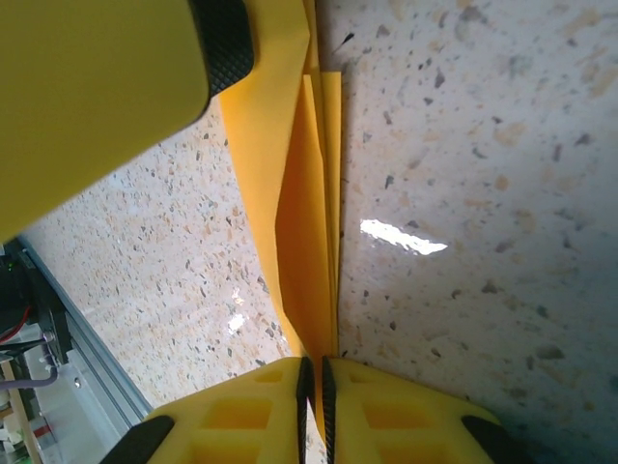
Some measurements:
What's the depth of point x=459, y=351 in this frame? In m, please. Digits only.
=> 0.069
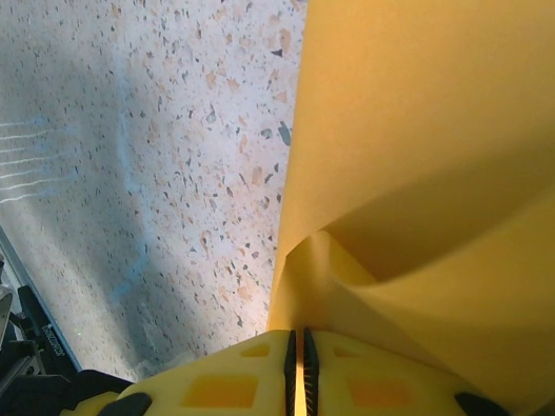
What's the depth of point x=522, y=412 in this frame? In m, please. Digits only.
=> 0.059
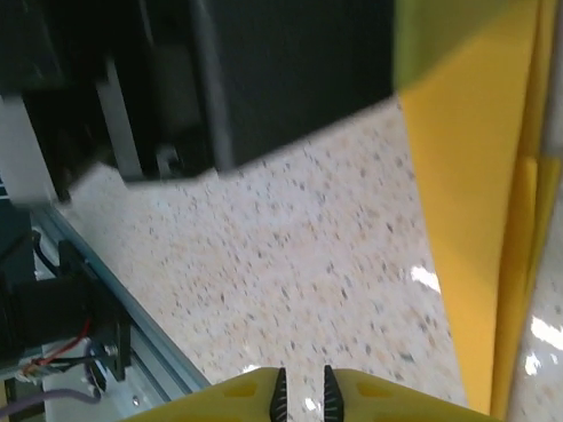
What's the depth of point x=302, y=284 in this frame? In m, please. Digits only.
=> 0.194
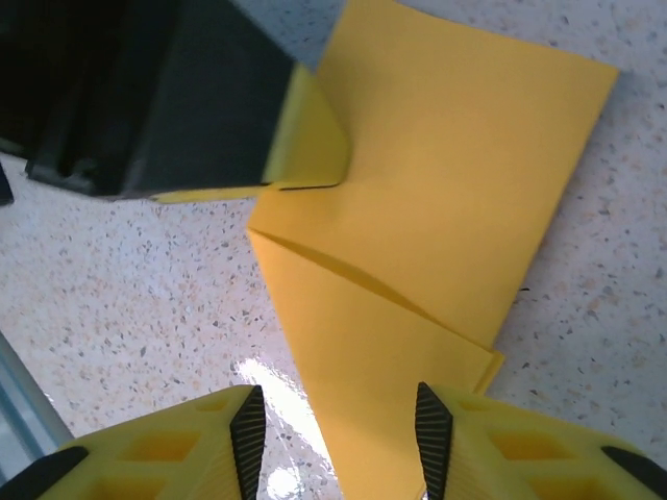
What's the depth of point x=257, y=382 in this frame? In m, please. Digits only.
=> 0.184
